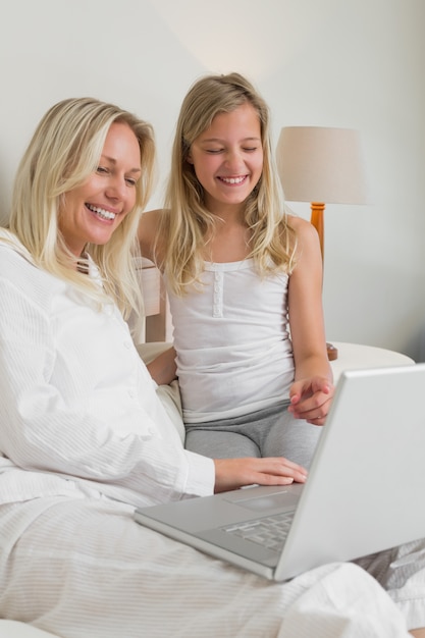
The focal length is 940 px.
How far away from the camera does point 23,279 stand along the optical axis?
1427 mm

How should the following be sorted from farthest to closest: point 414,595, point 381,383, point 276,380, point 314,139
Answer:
point 314,139
point 276,380
point 414,595
point 381,383

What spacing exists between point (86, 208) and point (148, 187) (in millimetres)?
211

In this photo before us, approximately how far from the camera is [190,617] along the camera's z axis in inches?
41.8

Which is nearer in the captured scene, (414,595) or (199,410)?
(414,595)

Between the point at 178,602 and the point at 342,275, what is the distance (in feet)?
8.25

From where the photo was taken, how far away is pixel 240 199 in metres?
1.92

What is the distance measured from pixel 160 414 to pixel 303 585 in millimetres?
682

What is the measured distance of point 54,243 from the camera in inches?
59.9

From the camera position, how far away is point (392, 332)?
381 centimetres

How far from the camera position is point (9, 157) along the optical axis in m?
1.87

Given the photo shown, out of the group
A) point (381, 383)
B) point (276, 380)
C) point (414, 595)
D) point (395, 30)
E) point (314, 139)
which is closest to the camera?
point (381, 383)

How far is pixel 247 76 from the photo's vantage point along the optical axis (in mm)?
2805

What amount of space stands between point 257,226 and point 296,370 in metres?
0.31

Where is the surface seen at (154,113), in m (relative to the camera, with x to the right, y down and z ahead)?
(-0.15, -0.52, 2.35)

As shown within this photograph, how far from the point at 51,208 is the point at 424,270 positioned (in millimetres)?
2667

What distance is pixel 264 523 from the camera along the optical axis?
3.88 ft

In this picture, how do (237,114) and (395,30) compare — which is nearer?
(237,114)

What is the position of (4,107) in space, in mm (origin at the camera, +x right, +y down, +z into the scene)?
(-407, -414, 1832)

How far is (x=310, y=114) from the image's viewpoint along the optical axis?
3.14 meters

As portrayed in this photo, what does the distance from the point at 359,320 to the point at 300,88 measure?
96 centimetres

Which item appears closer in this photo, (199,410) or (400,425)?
(400,425)

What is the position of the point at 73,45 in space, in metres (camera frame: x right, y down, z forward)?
(-0.30, -0.59, 2.02)
